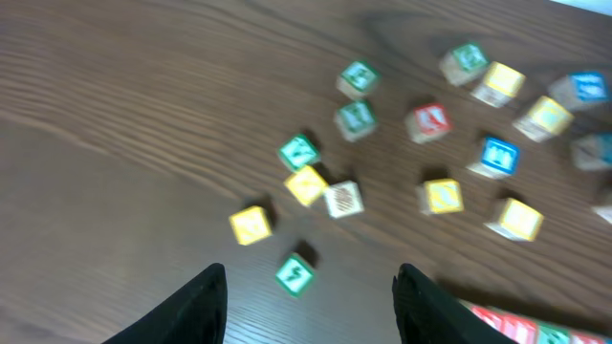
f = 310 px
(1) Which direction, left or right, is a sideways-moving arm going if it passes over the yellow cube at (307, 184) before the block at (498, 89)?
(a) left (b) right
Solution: (b)
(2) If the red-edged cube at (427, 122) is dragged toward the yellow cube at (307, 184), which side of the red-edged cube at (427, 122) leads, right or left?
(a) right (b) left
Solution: (b)
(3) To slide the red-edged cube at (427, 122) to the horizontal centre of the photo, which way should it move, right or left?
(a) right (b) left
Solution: (b)
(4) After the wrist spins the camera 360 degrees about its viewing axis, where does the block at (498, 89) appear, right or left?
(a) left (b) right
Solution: (b)
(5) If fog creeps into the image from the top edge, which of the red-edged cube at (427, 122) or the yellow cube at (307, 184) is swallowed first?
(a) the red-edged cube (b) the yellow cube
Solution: (a)
